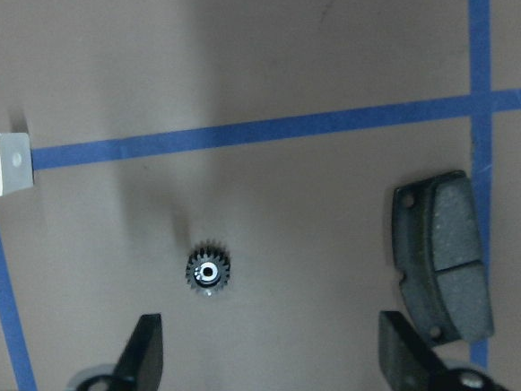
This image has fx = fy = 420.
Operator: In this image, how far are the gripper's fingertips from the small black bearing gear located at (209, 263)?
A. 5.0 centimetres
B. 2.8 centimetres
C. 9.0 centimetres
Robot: A
